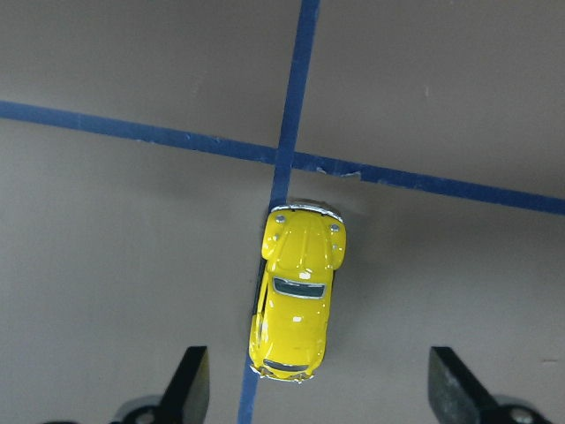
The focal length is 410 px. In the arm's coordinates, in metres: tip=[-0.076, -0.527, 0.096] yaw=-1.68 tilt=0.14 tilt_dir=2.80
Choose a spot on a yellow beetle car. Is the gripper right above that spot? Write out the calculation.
Yellow beetle car: at (303, 251)
Where the gripper would land: (311, 293)
Error right in the image ≈ -0.004 m
Error up in the image ≈ 0.022 m
Image right, in the arm's axes = (cos(yaw), sin(yaw)) = (cos(-1.68), sin(-1.68)) = (-0.109, -0.994)
Image up, in the arm's axes = (-sin(yaw), cos(yaw)) = (0.994, -0.109)
Move = error right × image right + error up × image up = -0.004 × (-0.109, -0.994) + 0.022 × (0.994, -0.109) = (0.022, 0.002) m
Goal = tip + move = (-0.076, -0.527) + (0.022, 0.002) = (-0.054, -0.525) m
Distance to move = √(0.022² + 0.002²) = 0.022 m
Lined up (within 0.02 m)? 0.022 ≥ 0.02, so no
